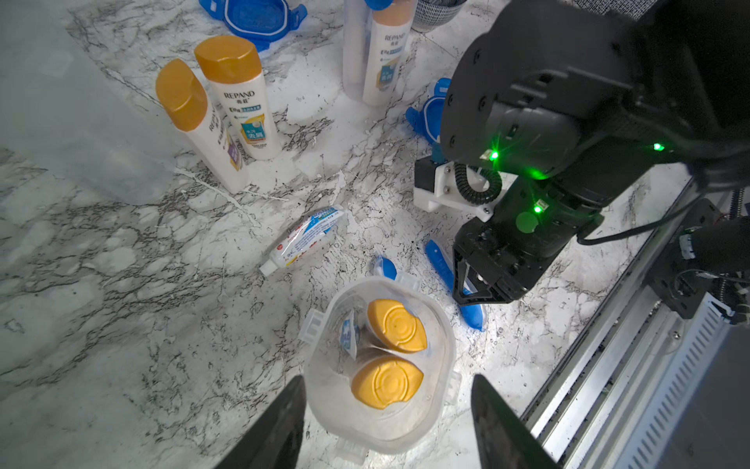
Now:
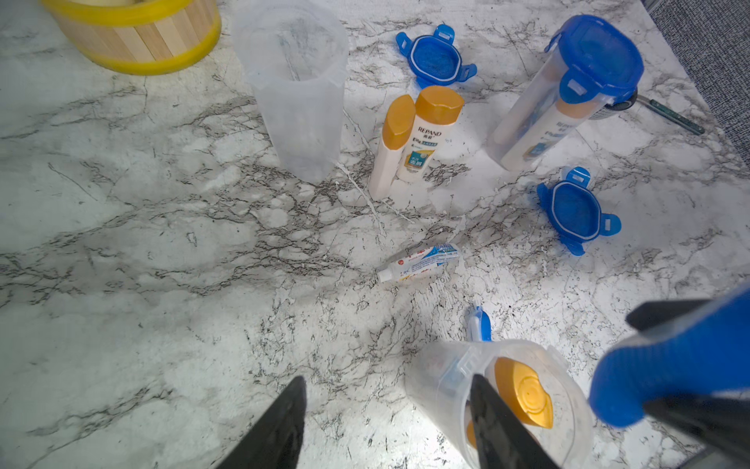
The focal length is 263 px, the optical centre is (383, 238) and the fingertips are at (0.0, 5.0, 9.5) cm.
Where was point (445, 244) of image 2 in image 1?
[326, 208]
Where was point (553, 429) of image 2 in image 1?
[429, 348]
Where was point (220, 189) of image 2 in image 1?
[31, 255]
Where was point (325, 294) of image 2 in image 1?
[209, 315]
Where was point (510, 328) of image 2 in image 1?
[418, 261]
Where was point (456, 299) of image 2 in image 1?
[356, 258]
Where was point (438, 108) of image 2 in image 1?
[223, 63]
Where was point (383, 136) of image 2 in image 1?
[170, 118]
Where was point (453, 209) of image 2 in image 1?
[327, 169]
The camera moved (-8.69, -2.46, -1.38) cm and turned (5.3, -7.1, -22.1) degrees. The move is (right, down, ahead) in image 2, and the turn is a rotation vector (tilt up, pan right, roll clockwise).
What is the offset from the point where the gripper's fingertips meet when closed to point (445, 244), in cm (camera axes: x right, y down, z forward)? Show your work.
Match in image 1: (326, 208)
Lens distortion: small
With the camera's turn undone = (326, 208) rotated by (-5.3, 7.1, 22.1) degrees = (369, 220)
Shift in x = 369 − 445 = -76 px
Pixels from centre = 369 − 383 = -14 px
Depth = (focal length × move right − pixels from centre × move ahead) ÷ shift = (263 × (-8.69) − (-14) × (-1.38)) ÷ (-76) = (-2285.47 − 19.32) ÷ (-76) = -2304.79 ÷ (-76) = 30.3 cm
Right of the camera = (x − centre x) × depth ÷ focal length = (445 − 383) × 30.3 ÷ 263 = 7.1 cm
Down from the camera = (y − centre y) × depth ÷ focal length = (244 − 238) × 30.3 ÷ 263 = 0.7 cm
From the fingertips = (right, down, depth) − fingertips = (7.1, 0.7, 30.3) − (0.0, 5.0, 9.5) = (7.1, -4.3, 20.8) cm
Between the fingers? no
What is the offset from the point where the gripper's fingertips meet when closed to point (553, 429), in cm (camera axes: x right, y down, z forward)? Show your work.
Match in image 1: (429, 348)
Lens distortion: small
With the camera's turn undone = (429, 348) rotated by (-5.3, 7.1, 22.1) degrees = (412, 396)
Shift in x = 412 − 553 = -141 px
Pixels from centre = 412 − 383 = 29 px
Depth = (focal length × move right − pixels from centre × move ahead) ÷ shift = (263 × (-8.69) − 29 × (-1.38)) ÷ (-141) = (-2285.47 − (-40.02)) ÷ (-141) = -2245.45 ÷ (-141) = 15.9 cm
Right of the camera ≈ 10.3 cm
Down from the camera ≈ 10.8 cm
From the fingertips = (right, down, depth) − fingertips = (10.3, 10.8, 15.9) − (0.0, 5.0, 9.5) = (10.3, 5.8, 6.4) cm
Between the fingers? no
